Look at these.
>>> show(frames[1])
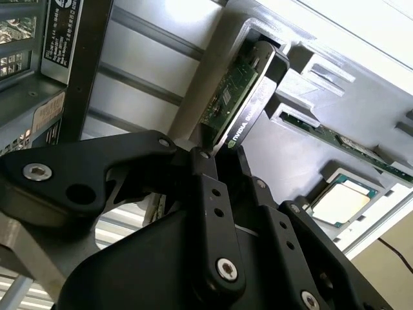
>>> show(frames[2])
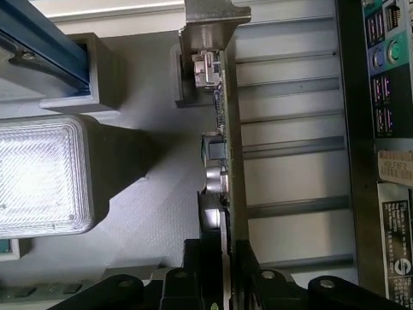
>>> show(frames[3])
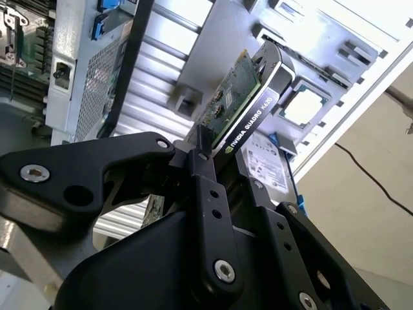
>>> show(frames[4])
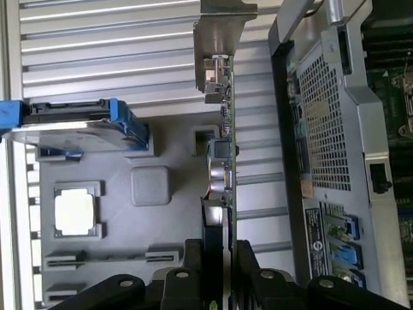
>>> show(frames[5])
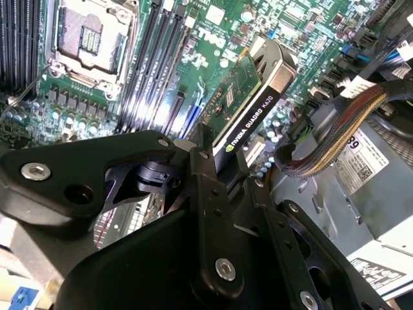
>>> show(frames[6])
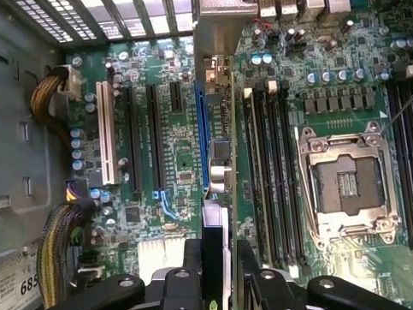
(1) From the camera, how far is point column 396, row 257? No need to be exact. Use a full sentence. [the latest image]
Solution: Point column 396, row 257 appears at a camera distance of 0.28 m.
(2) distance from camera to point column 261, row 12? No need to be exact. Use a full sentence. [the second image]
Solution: Seen from the camera, point column 261, row 12 lies at a depth of 0.22 m.
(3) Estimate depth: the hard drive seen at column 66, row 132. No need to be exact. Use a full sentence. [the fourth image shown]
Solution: The hard drive seen at column 66, row 132 has a depth from the camera of 0.26 m.
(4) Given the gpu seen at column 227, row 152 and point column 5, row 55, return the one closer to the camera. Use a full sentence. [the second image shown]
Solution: Between the gpu seen at column 227, row 152 and point column 5, row 55, the one that comes first in depth is point column 5, row 55.
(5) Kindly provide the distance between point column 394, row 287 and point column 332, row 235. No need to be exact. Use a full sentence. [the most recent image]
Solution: The estimated distance from point column 332, row 235 to point column 394, row 287 is 0.07 m.
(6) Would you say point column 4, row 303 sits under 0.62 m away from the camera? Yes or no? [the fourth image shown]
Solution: Yes.
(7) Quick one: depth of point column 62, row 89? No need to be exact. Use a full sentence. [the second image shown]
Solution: The scene depth at point column 62, row 89 is 0.17 m.
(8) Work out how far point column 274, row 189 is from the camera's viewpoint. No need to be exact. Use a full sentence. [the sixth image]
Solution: From the lens, point column 274, row 189 is about 0.28 m away.
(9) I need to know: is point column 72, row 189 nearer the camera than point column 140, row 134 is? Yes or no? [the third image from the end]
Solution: No.
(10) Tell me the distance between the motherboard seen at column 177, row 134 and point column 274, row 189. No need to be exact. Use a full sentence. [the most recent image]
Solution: The Euclidean distance from the motherboard seen at column 177, row 134 to point column 274, row 189 measures 0.09 m.
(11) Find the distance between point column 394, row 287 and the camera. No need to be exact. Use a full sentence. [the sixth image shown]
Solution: Point column 394, row 287 has a depth from the camera of 0.28 m.
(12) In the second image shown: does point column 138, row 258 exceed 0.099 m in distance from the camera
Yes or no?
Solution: Yes.
